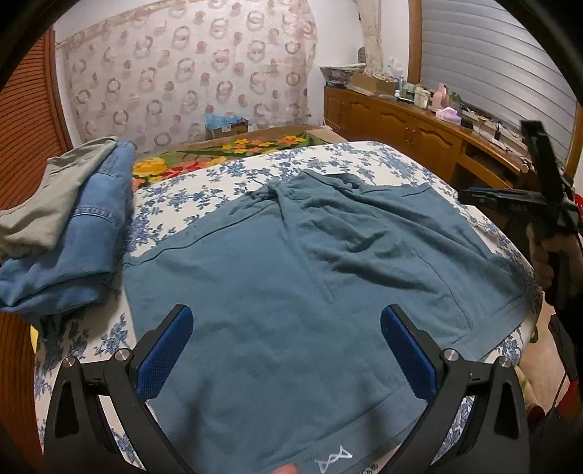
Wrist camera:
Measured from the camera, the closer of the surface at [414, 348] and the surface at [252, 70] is the surface at [414, 348].
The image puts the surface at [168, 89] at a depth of 138.6 centimetres.
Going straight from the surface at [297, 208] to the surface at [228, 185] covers 13.1 centimetres.
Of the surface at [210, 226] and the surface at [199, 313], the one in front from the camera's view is the surface at [199, 313].
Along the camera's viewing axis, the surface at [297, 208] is 26.9 centimetres out.
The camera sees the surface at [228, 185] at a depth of 33.4 centimetres.
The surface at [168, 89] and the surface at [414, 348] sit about 216.3 centimetres from each other.
